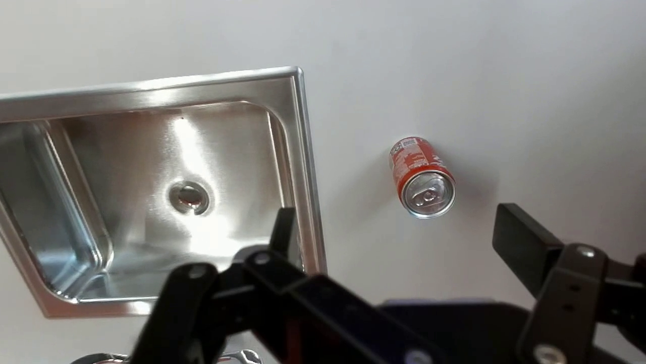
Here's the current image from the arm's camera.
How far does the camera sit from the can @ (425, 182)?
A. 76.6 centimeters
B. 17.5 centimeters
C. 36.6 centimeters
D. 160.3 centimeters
C.
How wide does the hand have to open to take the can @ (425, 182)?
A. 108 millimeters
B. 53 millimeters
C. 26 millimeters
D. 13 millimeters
B.
